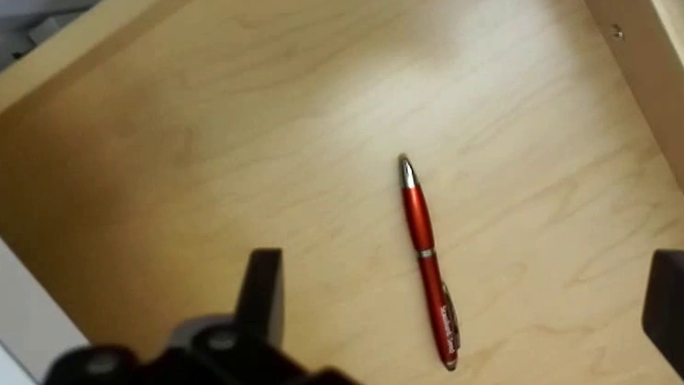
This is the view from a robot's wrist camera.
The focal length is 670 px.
(1) Where along the depth axis is the drawer at column 295, row 95, counting from the camera?
a: 36.1 centimeters
b: 61.9 centimeters
Solution: a: 36.1 centimeters
(2) Along the viewing direction, how far away is point column 475, row 233?
a: 17.9 centimeters
b: 8.3 centimeters
c: 38.7 centimeters
Solution: c: 38.7 centimeters
(3) I'd like the distance from the camera to the pen at column 424, row 250.
a: 17.8 centimeters
b: 8.3 centimeters
c: 38.2 centimeters
Solution: c: 38.2 centimeters
(4) Camera distance of point column 92, row 324?
a: 9.8 centimeters
b: 81.1 centimeters
c: 19.9 centimeters
d: 40.2 centimeters
Solution: d: 40.2 centimeters
(5) Would point column 37, row 203 be more than 80 centimeters from the camera in this shot?
a: No
b: Yes
Solution: a: No
(6) What's the camera depth reading for point column 485, row 349?
a: 73.3 centimeters
b: 41.0 centimeters
Solution: b: 41.0 centimeters
